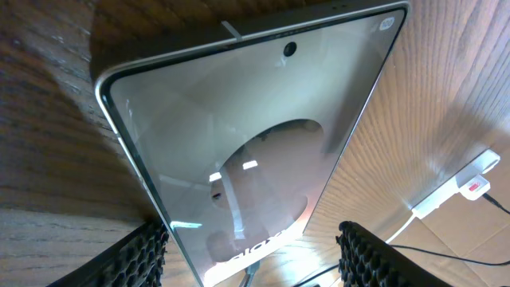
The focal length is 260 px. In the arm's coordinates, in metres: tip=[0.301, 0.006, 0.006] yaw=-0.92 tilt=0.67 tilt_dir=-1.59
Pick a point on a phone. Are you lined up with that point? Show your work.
Phone: pixel (240, 135)
Going straight down, the gripper lands at: (238, 210)
Offset right in the image ≈ 0.002 m
Offset up in the image ≈ 0.044 m
Image right, in the arm's axes = (cos(yaw), sin(yaw)) = (cos(-0.92), sin(-0.92)) = (0.606, -0.796)
Image up, in the arm's axes = (-sin(yaw), cos(yaw)) = (0.796, 0.606)
Move = offset right × image right + offset up × image up = 0.002 × (0.606, -0.796) + 0.044 × (0.796, 0.606) = (0.036, 0.025) m
New position = tip + move = (0.301, 0.006) + (0.036, 0.025) = (0.337, 0.031) m
Distance to move = √(0.036² + 0.025²) = 0.044 m
Lined up (within 0.02 m)? 0.044 ≥ 0.02, so no
